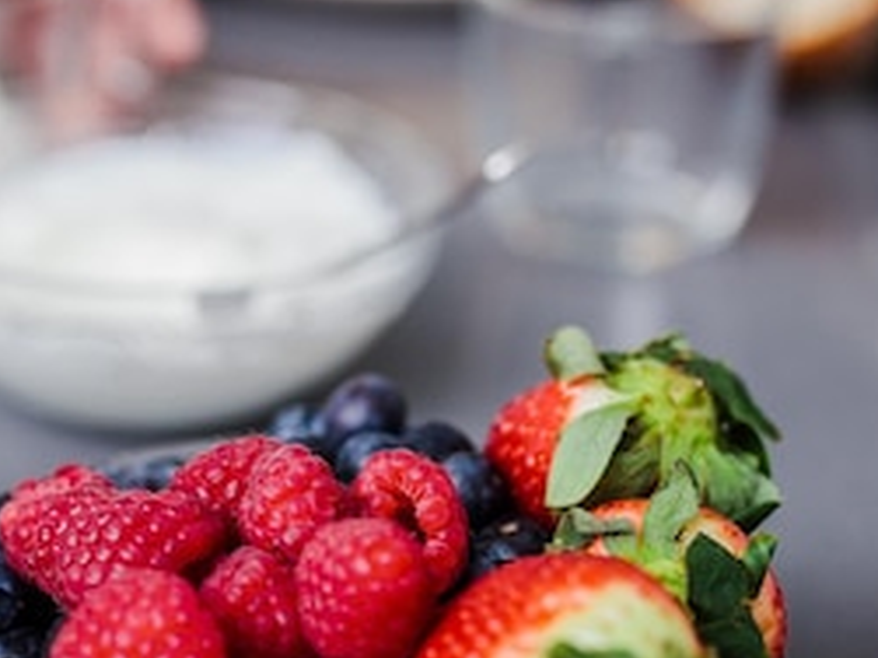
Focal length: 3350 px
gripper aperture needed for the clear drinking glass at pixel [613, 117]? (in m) 0.083 m
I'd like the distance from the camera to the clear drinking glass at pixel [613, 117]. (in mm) 817 mm
